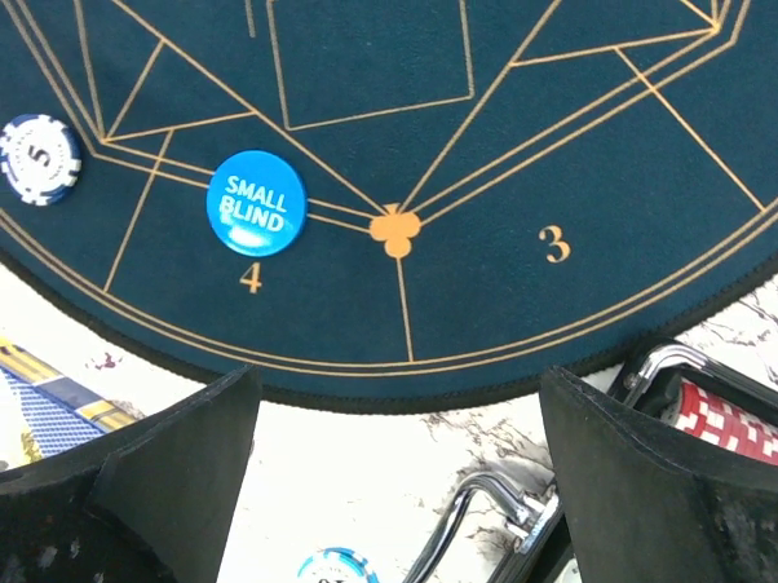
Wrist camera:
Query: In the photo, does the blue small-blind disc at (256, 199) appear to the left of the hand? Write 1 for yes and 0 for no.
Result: 1
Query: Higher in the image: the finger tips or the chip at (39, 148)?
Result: The chip at (39, 148).
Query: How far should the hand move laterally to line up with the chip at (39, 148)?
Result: Left 18.6 cm.
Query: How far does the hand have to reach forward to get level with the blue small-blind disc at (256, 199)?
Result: Approx. 11.7 cm.
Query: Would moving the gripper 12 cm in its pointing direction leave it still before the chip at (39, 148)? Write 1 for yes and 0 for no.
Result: 1
